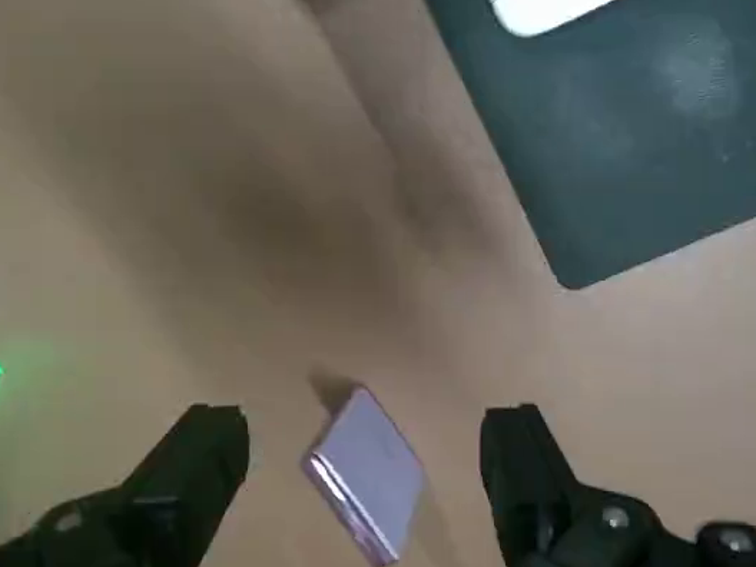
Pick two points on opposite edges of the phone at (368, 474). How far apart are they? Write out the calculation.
Actual span ≈ 7.8 cm
Endpoints: (329, 419), (408, 530)
Apparent span = √((408 - 329)² + (530 - 419)²) = 136 px
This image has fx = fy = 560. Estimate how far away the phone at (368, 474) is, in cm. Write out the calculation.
Distance = focal length · actual span / apparent span = 560 · 7.8 / 136 = 32.1 cm
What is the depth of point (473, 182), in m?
0.328
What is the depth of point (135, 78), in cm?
36.0
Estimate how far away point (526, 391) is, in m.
0.347
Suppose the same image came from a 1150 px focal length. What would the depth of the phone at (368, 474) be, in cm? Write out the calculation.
Distance = focal length · actual span / apparent span = 1150 · 7.8 / 136 = 66.0 cm
